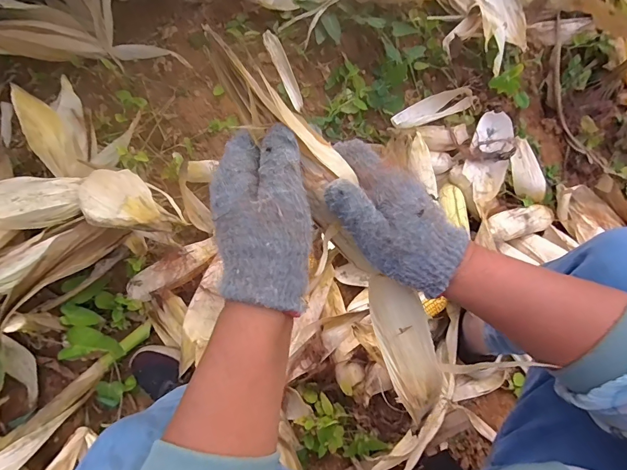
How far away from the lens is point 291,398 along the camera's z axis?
28.29 inches

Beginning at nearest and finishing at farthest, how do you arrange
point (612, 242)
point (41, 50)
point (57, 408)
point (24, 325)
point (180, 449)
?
1. point (180, 449)
2. point (612, 242)
3. point (24, 325)
4. point (57, 408)
5. point (41, 50)

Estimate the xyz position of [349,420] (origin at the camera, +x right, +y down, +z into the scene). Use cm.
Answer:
(6.5, 33.6, 67.5)

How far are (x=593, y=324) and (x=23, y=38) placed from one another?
3.249 ft

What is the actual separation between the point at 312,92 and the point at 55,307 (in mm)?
641

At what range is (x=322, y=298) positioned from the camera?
2.436 ft

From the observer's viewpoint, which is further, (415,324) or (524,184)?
(524,184)

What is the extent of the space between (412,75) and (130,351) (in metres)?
0.80

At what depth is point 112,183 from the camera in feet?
1.87

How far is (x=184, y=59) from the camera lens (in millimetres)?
805

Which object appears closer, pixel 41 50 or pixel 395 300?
pixel 395 300

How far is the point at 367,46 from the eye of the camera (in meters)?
0.82

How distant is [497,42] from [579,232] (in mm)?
441

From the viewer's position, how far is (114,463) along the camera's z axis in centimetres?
28.1

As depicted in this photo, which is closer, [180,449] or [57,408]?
[180,449]

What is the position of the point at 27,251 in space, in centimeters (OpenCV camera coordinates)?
(-45.8, 2.7, 60.2)

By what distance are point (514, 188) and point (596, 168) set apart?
21.6cm

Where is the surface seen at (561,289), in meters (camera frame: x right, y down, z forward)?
(0.190, 0.042, 0.284)

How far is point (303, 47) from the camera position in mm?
780

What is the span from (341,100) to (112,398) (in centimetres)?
71.8

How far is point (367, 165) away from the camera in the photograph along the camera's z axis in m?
0.30

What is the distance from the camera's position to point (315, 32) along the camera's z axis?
2.528 feet

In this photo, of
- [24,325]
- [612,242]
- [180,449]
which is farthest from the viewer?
[24,325]
